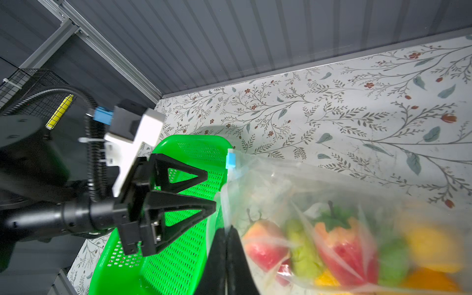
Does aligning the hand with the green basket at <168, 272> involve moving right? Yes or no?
No.
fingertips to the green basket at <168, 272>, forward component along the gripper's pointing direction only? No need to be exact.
About 15 centimetres.
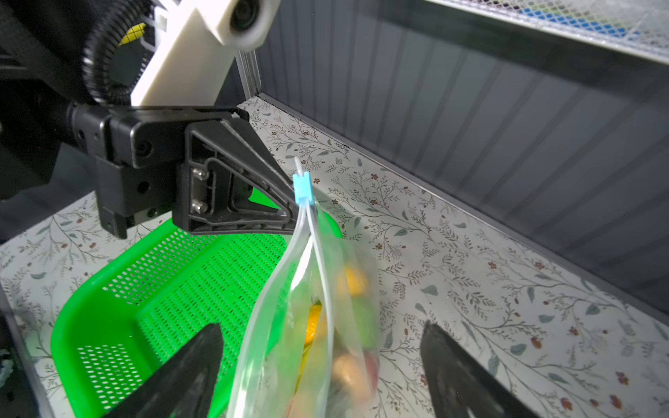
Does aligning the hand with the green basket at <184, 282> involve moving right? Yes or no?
No.
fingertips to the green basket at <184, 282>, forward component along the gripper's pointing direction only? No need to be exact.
About 27 centimetres.
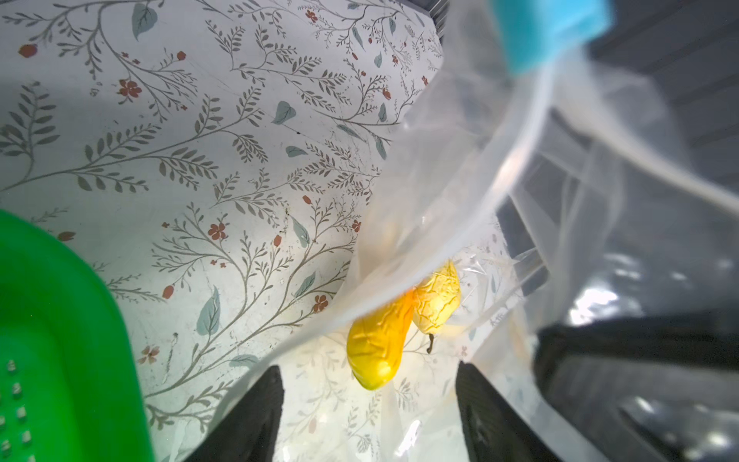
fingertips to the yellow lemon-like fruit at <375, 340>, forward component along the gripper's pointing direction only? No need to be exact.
About 7 centimetres.
